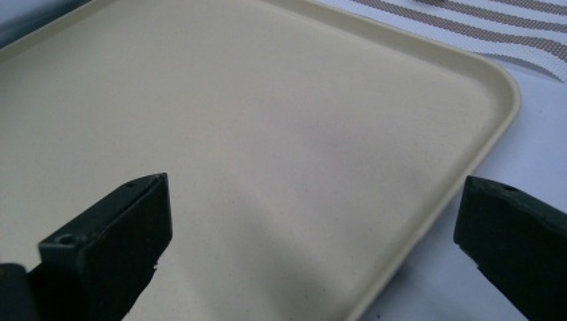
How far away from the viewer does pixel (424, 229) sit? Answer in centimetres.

12.0

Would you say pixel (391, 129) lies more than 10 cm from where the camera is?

yes

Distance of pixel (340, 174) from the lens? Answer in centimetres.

14.9

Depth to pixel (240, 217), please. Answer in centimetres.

14.7

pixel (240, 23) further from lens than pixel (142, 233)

yes

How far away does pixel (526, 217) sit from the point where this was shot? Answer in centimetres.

6.5

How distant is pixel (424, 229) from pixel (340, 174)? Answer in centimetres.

4.7

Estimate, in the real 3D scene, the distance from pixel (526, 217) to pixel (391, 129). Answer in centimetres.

9.8

